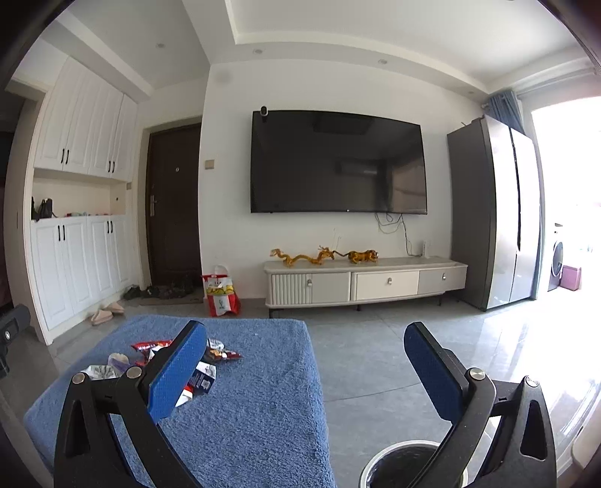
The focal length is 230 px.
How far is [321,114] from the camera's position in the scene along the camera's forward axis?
1.693 metres

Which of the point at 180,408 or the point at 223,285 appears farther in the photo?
the point at 223,285

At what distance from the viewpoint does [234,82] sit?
5.380 ft

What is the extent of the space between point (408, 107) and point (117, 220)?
10.834 ft

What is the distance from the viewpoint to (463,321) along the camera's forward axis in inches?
57.61

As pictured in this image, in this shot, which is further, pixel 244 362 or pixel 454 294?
pixel 454 294

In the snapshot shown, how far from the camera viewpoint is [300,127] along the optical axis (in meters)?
1.700

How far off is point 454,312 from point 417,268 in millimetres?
529

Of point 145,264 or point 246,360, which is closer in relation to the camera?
point 246,360

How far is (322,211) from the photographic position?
1.843 m

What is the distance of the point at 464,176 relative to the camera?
172.5cm

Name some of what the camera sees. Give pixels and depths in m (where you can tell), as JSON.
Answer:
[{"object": "white TV cabinet", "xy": [364, 282], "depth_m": 1.707}, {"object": "trash", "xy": [210, 356], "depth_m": 0.408}, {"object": "wall TV", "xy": [338, 161], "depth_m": 1.774}, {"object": "tall fridge", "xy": [495, 210], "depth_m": 1.388}, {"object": "round bin", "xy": [402, 466]}]

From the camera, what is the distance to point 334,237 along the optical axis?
1.911 metres

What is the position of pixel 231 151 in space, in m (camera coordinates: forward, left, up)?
(1.757, 0.627, 0.891)

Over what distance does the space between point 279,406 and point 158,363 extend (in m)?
0.328

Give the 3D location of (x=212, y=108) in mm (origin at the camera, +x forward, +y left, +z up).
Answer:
(1676, 843, 1341)

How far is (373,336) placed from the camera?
1.423m

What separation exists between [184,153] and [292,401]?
9.246 feet
